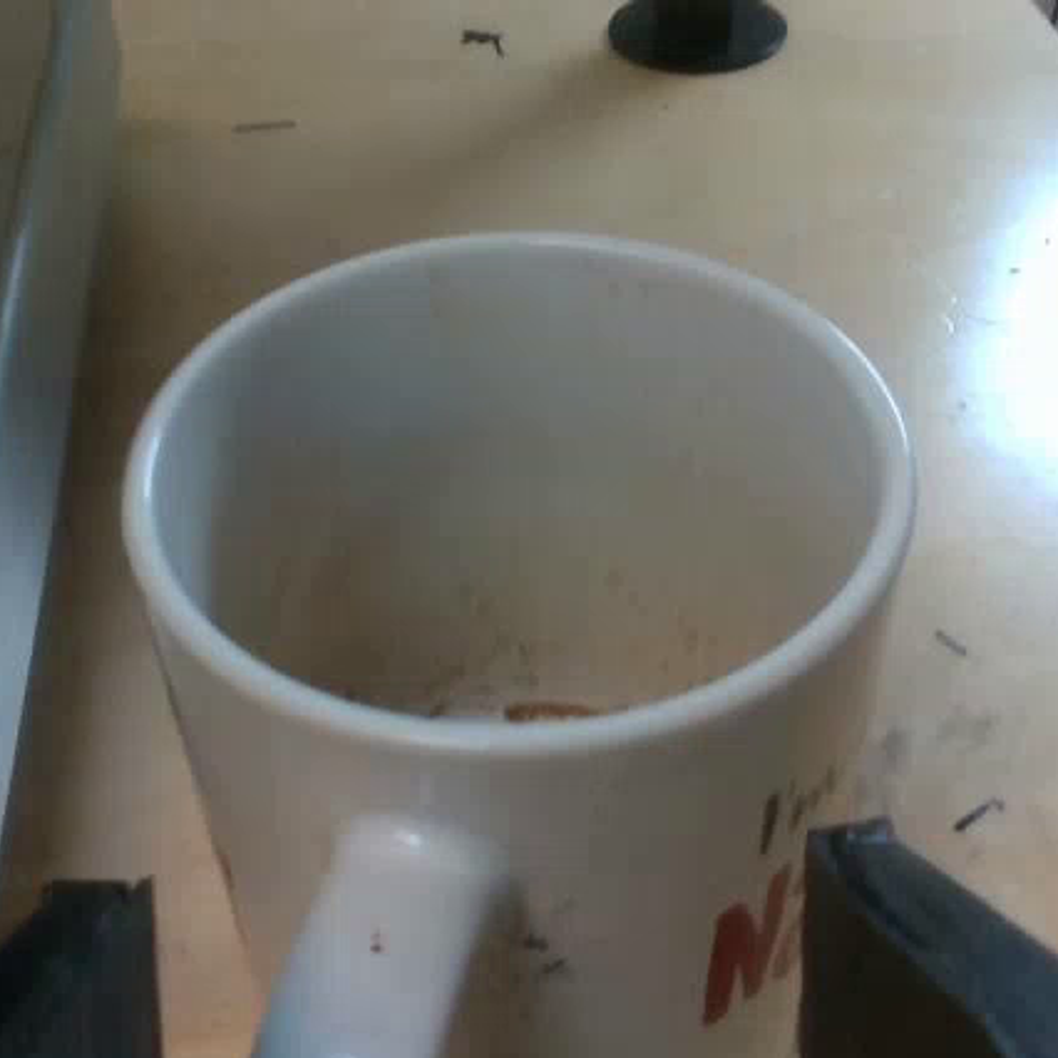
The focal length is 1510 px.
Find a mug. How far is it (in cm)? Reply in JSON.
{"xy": [530, 624], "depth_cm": 23.1}
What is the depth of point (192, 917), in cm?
23.6
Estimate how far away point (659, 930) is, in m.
0.159
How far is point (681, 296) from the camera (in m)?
0.185
